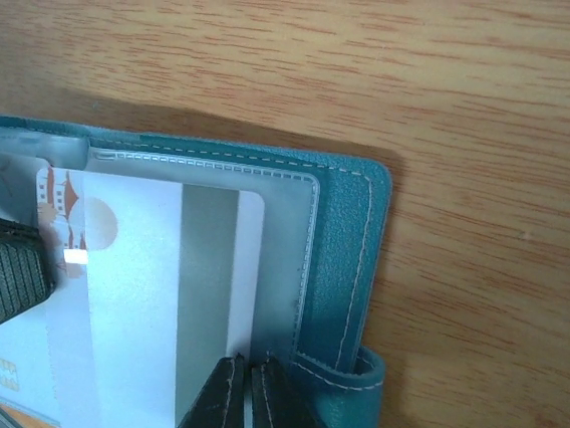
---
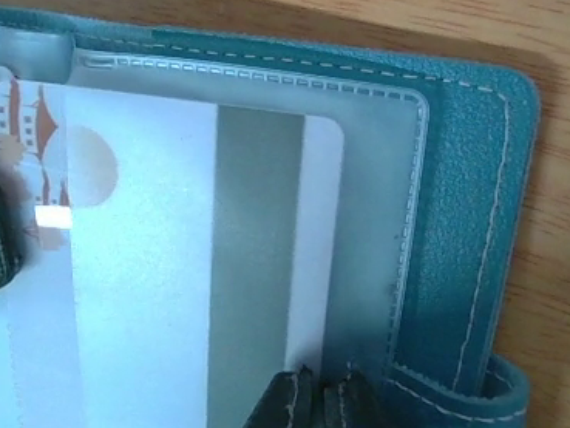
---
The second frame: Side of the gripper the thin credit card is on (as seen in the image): left
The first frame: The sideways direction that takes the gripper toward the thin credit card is left.
